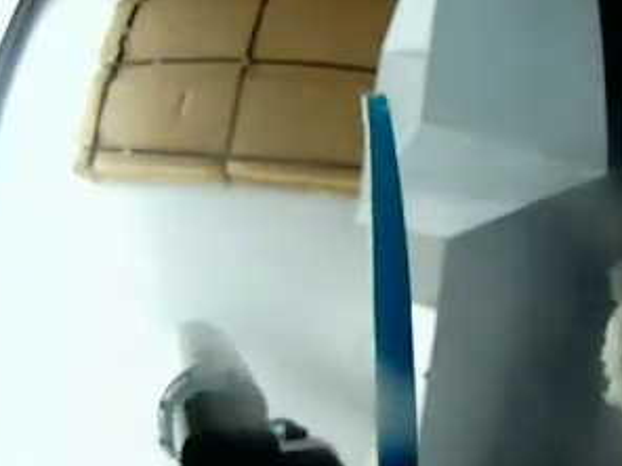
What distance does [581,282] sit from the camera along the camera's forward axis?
0.281 m

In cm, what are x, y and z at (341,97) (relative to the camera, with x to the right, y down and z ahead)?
(8.2, -44.0, 140.0)

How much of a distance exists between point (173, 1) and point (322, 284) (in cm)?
121.8

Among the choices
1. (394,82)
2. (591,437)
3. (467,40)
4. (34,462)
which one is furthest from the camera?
(34,462)

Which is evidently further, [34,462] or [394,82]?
[34,462]

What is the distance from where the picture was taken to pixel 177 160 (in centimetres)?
142.5

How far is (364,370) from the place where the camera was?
4.761 feet

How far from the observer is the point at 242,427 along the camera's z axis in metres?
0.288

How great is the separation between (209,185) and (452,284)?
1.090m

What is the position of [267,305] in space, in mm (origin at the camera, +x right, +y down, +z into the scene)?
(-145, 235, 1472)

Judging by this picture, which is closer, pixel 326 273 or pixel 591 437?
pixel 591 437

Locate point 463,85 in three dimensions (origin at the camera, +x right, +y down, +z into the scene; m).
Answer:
(0.094, -0.102, 0.273)

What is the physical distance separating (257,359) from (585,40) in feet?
4.498

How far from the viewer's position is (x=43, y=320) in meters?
1.494

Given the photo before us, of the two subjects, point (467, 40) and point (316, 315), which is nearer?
point (467, 40)

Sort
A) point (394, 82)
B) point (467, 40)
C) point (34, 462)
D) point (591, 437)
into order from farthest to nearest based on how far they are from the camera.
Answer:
point (34, 462) > point (394, 82) > point (467, 40) > point (591, 437)

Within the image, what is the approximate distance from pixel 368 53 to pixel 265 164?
0.497 metres

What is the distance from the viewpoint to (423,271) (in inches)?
57.37

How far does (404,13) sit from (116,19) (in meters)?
1.388

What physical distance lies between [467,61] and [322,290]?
1.236 m

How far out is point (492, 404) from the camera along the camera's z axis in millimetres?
393

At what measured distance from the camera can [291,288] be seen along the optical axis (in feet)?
4.836

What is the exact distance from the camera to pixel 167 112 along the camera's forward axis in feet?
4.723
